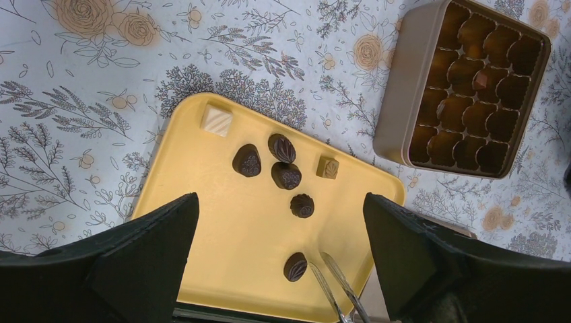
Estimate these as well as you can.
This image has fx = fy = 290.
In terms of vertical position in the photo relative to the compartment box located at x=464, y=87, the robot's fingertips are further down.
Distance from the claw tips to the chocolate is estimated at 166 mm.
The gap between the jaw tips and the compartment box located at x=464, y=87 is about 307 mm.
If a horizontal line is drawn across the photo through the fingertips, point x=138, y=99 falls above it.
